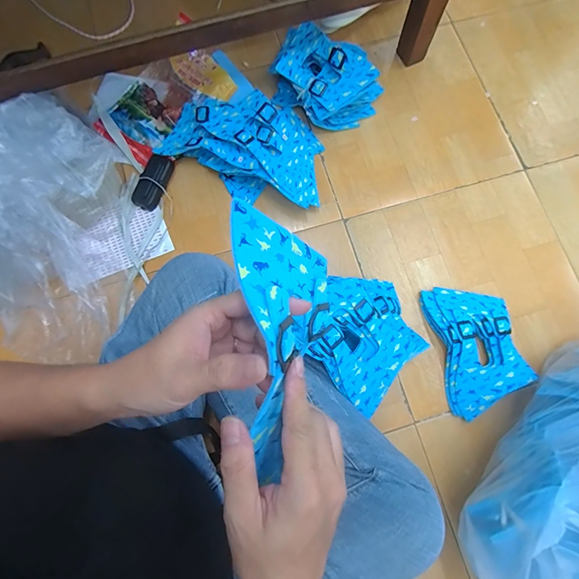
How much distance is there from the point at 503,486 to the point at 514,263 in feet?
1.376

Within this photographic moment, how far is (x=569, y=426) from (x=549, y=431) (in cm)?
2.5

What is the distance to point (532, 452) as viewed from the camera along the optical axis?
461mm

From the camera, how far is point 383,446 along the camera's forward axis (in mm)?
486

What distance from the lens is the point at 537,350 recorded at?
2.098 feet

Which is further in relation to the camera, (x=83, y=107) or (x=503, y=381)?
(x=83, y=107)

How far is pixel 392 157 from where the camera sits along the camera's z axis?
0.729 m

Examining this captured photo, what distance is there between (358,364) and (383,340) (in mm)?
56

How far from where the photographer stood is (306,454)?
211 millimetres

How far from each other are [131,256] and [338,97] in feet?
1.663

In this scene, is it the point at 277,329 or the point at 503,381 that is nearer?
the point at 277,329

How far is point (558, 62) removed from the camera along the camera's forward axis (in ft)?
2.592

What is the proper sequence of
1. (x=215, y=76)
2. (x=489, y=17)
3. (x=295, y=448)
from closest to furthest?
(x=295, y=448) → (x=215, y=76) → (x=489, y=17)

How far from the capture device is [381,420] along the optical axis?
2.045 ft

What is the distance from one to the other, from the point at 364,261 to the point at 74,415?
54.7 centimetres

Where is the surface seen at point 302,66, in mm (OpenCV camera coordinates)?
(26, -443, 691)

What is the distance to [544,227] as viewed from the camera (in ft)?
2.302

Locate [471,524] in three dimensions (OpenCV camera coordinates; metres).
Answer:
(0.243, 0.315, 0.466)

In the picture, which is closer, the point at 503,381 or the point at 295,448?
the point at 295,448

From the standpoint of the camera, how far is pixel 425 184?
71.7 cm

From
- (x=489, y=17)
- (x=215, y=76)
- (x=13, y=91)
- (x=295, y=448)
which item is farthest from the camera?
(x=489, y=17)

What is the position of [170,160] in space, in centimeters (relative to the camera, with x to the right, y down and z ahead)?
(-23.7, -25.7, 69.5)

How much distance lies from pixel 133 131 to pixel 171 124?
0.082m
